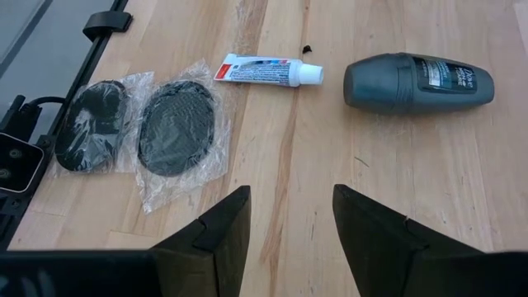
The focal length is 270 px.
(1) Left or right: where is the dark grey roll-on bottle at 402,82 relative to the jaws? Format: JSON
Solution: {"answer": "right"}
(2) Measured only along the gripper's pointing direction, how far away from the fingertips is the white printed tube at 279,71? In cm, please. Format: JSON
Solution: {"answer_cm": 15.0}
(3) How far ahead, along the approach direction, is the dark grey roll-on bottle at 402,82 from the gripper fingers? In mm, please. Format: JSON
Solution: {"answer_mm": 99}
